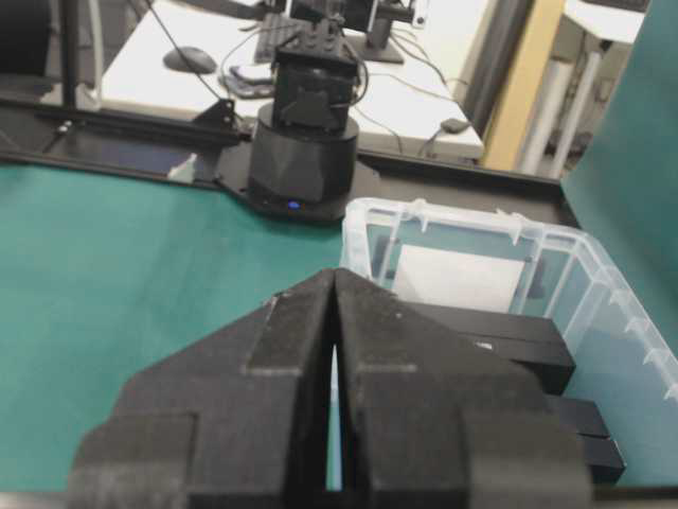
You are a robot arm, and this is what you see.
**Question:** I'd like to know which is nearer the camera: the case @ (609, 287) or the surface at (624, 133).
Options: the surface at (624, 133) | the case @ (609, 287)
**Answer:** the case @ (609, 287)

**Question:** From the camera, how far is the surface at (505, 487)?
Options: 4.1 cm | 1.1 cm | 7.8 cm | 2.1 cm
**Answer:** 7.8 cm

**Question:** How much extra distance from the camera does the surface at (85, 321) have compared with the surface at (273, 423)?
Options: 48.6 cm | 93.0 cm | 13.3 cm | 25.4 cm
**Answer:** 48.6 cm

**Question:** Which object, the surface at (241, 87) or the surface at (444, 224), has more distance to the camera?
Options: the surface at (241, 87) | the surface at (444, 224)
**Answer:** the surface at (241, 87)

